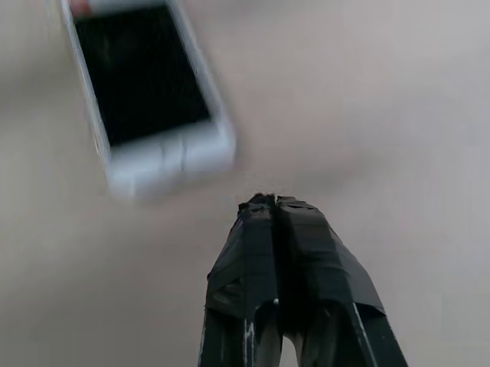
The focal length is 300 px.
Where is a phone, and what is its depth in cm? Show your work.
Position in the image: (164, 133)
Endpoints: (88, 102), (208, 69)
Size in the image = sqrt((208 - 88)^2 + (102 - 69)^2) = 124 px
Real size ≈ 6.1 cm
Distance from the camera = focal length * real size / size in the image = 300 * 6.1 / 124 = 14.8 cm
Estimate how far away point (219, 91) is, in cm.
15.8
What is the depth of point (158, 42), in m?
0.154
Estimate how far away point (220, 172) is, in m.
0.147
